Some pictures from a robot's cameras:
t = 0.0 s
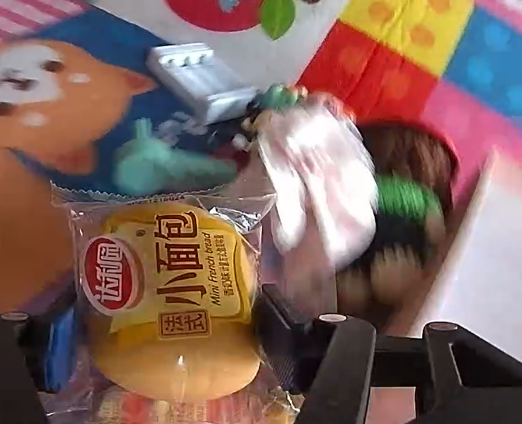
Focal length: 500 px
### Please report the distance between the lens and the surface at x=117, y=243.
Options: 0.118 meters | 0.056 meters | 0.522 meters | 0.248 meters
0.118 meters

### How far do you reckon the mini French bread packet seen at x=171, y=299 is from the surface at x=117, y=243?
0.019 meters

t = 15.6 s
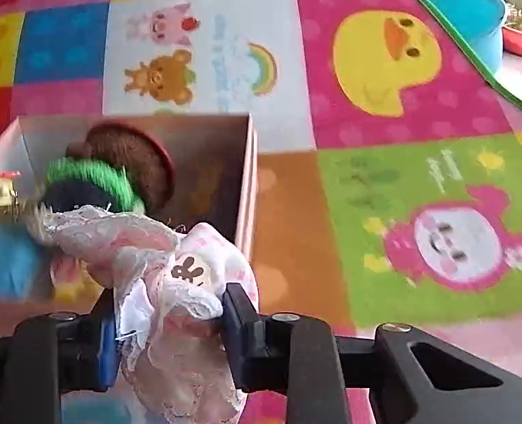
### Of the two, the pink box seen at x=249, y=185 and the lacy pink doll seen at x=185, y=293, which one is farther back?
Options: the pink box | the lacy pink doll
the pink box

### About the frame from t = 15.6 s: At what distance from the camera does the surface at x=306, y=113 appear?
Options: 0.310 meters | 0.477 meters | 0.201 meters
0.477 meters

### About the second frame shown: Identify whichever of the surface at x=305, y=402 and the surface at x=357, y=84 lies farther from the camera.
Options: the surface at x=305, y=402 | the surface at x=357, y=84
the surface at x=357, y=84

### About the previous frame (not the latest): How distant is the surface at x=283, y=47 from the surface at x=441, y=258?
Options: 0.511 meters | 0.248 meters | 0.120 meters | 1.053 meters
0.248 meters

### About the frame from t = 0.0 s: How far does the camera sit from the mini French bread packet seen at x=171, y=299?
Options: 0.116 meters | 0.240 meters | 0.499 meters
0.116 meters

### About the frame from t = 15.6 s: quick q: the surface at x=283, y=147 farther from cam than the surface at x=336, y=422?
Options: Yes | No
Yes

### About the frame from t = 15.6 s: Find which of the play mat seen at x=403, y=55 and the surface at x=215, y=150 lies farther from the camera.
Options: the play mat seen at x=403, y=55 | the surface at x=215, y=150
the play mat seen at x=403, y=55

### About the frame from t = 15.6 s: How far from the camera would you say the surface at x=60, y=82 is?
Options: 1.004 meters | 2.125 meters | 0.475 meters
0.475 meters

